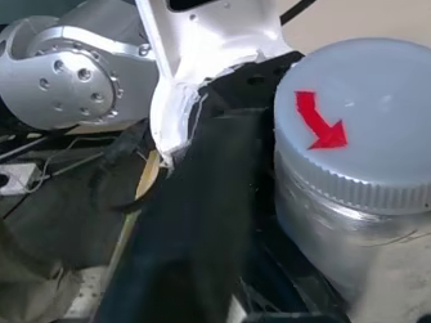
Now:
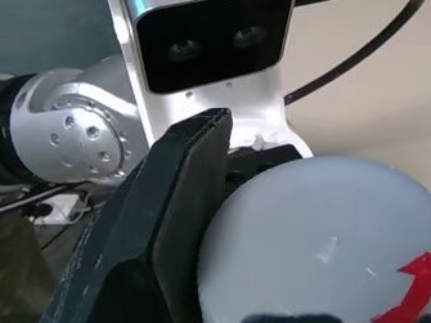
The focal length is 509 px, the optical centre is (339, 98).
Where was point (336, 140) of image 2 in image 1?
hidden
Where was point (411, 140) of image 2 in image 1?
hidden
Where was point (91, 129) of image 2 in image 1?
[82, 71]
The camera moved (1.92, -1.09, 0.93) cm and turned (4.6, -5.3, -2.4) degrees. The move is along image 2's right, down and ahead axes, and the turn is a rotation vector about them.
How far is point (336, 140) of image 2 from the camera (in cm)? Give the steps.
In image 1: hidden, so can't triangulate
Depth by eye ≈ 43.9 cm
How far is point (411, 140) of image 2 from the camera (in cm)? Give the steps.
In image 1: hidden, so can't triangulate
Depth by eye ≈ 42.9 cm
